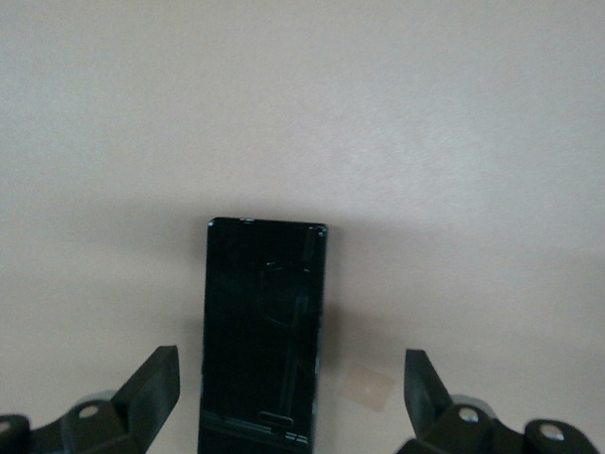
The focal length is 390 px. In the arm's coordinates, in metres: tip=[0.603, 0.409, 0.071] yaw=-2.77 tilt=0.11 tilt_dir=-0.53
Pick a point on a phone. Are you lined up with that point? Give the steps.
Phone: at (263, 329)
Spot straight below the gripper: (306, 321)
Error right in the image: about -0.025 m
Error up in the image: about -0.005 m
Image right, in the arm's axes = (cos(yaw), sin(yaw)) = (cos(-2.77), sin(-2.77)) = (-0.932, -0.363)
Image up, in the arm's axes = (-sin(yaw), cos(yaw)) = (0.363, -0.932)
Move = error right * image right + error up * image up = -0.025 * (-0.932, -0.363) + (-0.005) * (0.363, -0.932) = (0.021, 0.014) m
Target = tip + move = (0.603, 0.409) + (0.021, 0.014) = (0.624, 0.423) m
Distance to move = sqrt(0.021^2 + 0.014^2) = 0.025 m
Lined up (within 0.02 m)? 0.025 >= 0.02, so no
